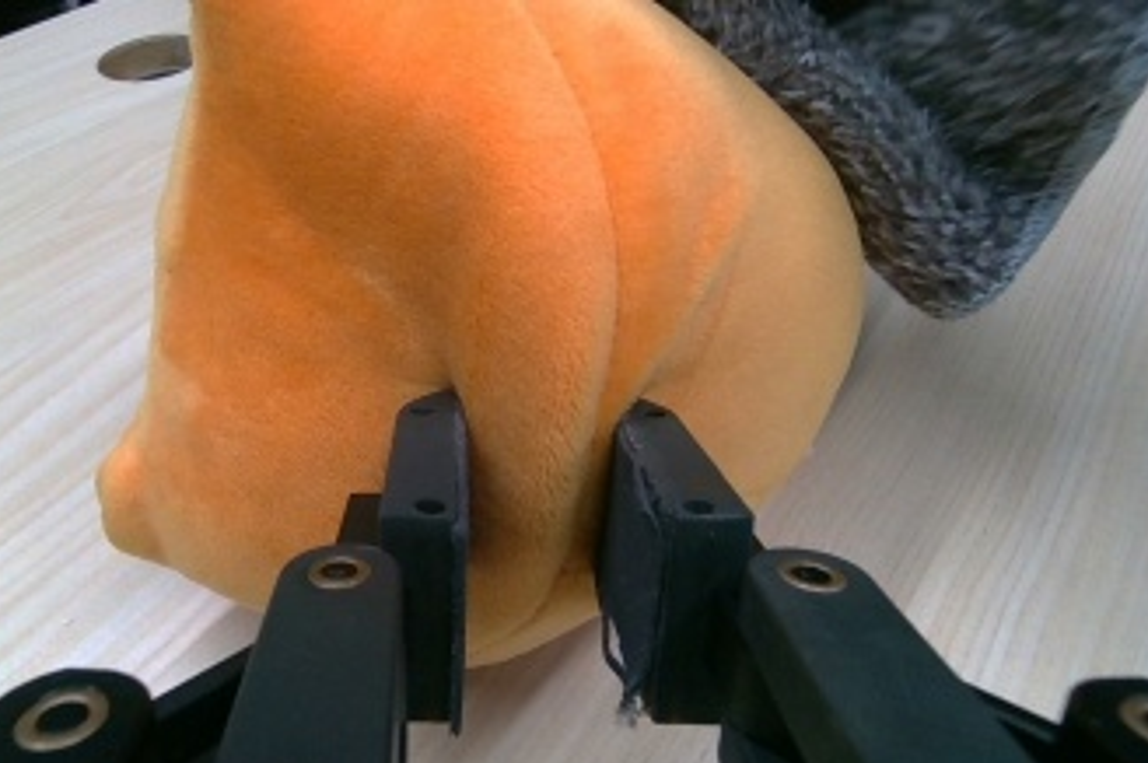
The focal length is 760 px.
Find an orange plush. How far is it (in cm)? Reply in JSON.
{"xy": [505, 208], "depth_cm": 8.2}
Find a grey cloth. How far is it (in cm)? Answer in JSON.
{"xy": [964, 99], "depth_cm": 12.8}
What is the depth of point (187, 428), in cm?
10.2
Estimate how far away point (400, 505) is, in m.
0.076
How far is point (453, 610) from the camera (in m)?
0.076
